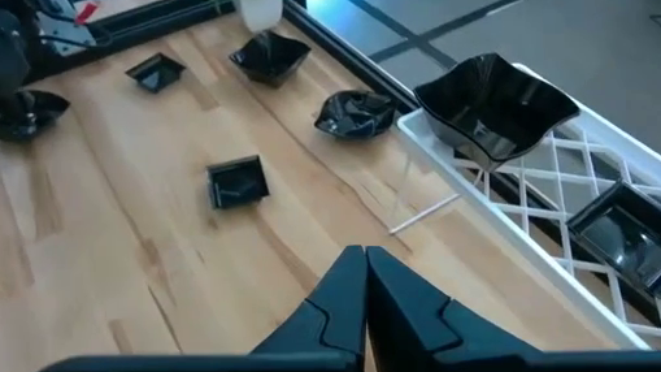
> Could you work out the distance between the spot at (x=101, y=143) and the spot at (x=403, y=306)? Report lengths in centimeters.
54.4
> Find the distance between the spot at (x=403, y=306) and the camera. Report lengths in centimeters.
7.2
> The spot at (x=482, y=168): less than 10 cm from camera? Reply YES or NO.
NO.
